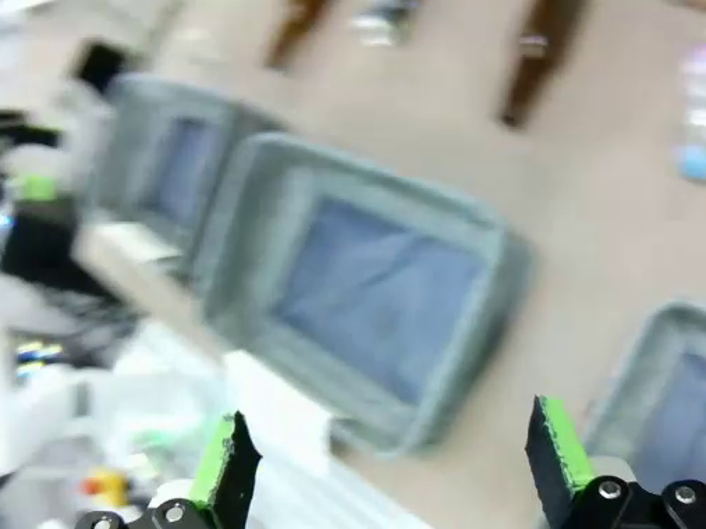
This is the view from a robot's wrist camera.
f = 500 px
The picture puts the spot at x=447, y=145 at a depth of 51 cm.
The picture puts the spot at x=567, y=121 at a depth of 45 cm.
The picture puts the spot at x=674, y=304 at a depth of 29 cm.
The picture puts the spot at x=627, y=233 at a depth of 40 cm.
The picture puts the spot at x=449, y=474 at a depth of 44 cm.
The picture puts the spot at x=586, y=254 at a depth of 42 cm.
